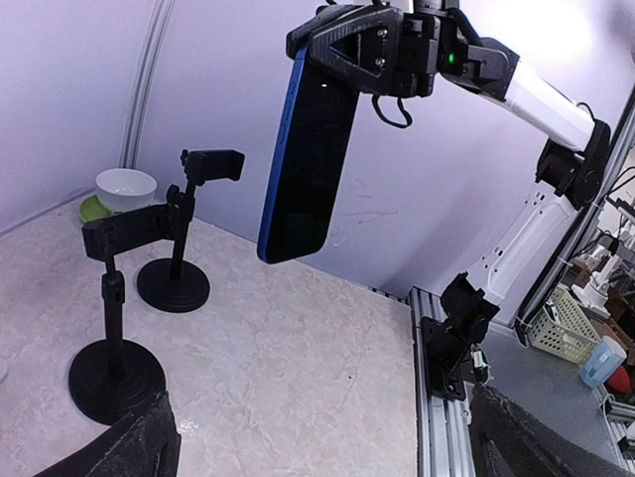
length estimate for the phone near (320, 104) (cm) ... 12.4
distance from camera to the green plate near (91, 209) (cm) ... 55.9
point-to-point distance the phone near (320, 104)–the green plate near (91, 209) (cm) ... 55.2
